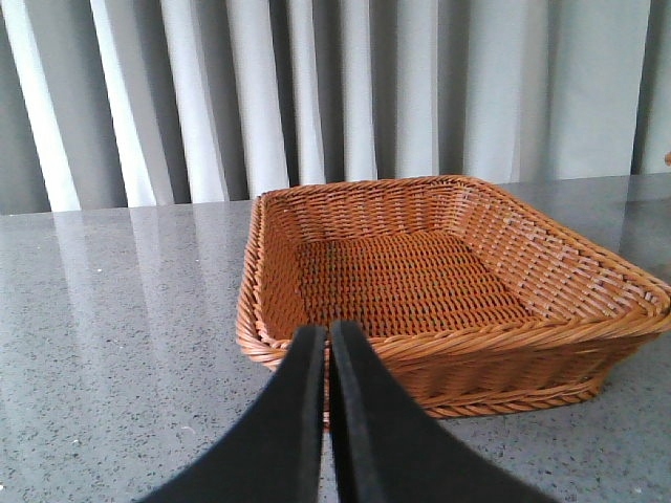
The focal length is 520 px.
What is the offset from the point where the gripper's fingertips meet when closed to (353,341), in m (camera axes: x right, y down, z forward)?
(0.004, -0.011, -0.015)

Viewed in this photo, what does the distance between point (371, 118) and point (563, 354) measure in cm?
53.3

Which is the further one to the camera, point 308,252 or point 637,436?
point 308,252

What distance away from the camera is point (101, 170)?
0.756m

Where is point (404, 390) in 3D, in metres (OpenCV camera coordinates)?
(0.011, 0.026, 0.084)

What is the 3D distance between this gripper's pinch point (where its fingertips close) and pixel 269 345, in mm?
136

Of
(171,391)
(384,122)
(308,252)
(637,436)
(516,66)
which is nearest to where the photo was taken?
(637,436)

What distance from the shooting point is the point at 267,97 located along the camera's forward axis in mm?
722

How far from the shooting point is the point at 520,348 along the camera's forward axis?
0.245 m

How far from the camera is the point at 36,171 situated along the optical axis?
767 mm

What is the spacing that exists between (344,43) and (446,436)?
703 mm

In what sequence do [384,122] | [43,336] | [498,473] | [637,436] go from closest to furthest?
1. [498,473]
2. [637,436]
3. [43,336]
4. [384,122]

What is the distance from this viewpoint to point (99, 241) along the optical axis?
0.606 meters

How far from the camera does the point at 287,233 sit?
523 millimetres

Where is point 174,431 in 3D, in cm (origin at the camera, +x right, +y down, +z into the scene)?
(-9.0, 11.2, 29.2)

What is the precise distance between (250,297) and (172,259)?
26.8cm

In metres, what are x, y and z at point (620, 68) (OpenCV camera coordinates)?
(0.383, -0.218, 0.702)

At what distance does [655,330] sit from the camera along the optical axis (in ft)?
0.825

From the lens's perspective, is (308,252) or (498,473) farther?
(308,252)

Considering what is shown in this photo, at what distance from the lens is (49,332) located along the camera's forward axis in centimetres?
40.7

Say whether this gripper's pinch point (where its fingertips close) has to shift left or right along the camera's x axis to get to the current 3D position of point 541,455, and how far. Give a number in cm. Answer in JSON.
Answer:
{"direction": "right", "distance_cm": 10.4}

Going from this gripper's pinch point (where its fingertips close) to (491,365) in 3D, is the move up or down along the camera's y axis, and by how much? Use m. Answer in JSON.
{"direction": "down", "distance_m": 0.034}

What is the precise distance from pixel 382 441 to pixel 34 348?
0.395 metres

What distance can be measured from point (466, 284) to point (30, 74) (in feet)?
2.034

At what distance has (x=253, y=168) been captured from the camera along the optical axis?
2.493ft

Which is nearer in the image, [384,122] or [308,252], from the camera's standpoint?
[308,252]

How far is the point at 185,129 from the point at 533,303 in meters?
0.537
